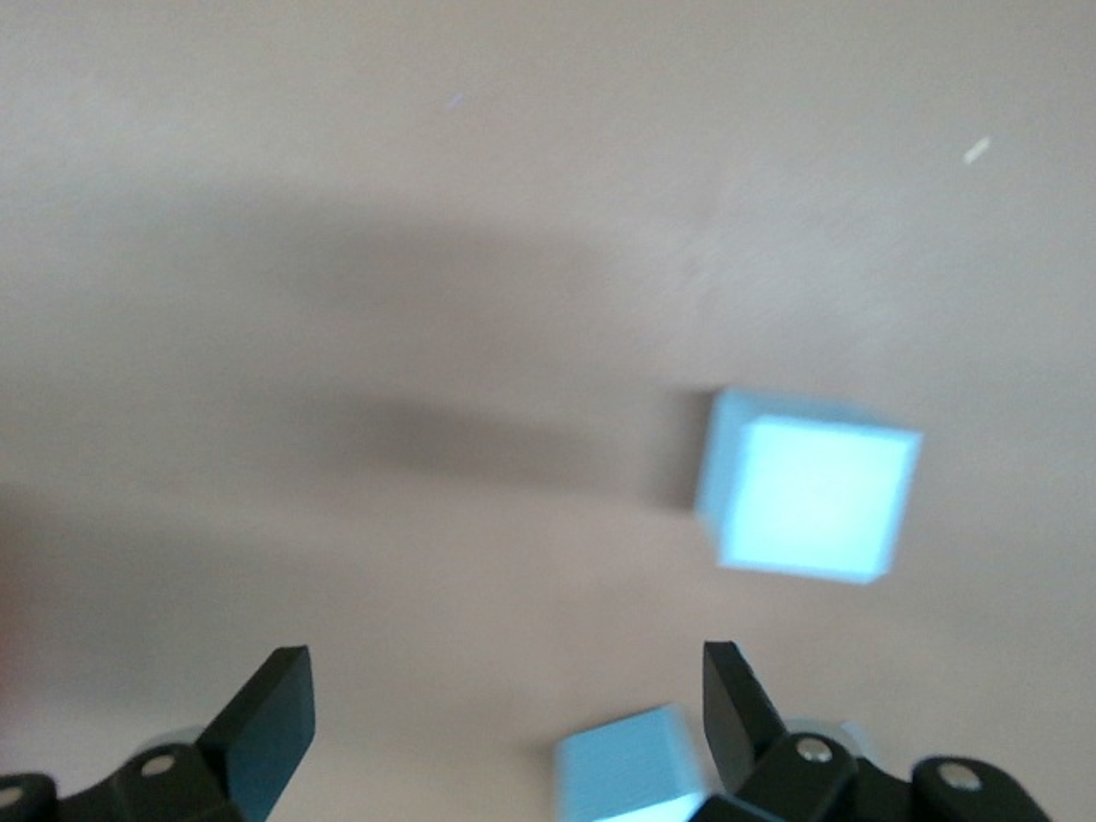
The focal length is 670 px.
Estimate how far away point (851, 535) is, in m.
0.260
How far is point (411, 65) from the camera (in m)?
0.272
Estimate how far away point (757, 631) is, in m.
0.327
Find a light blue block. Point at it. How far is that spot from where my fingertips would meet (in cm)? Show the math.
Where the fingertips would meet: at (508, 654), depth ≈ 16.4 cm
Light blue block: at (805, 478), depth ≈ 25.5 cm
Ahead = object depth − fingertip depth = 25.5 − 16.4 = 9.1 cm
Right of the fingertips ≈ 10.9 cm
Down from the fingertips ≈ -3.5 cm
Straight-line distance = √(ahead² + right² + down²) = √(9.1² + 10.9² + (-3.5)²) = 14.6 cm
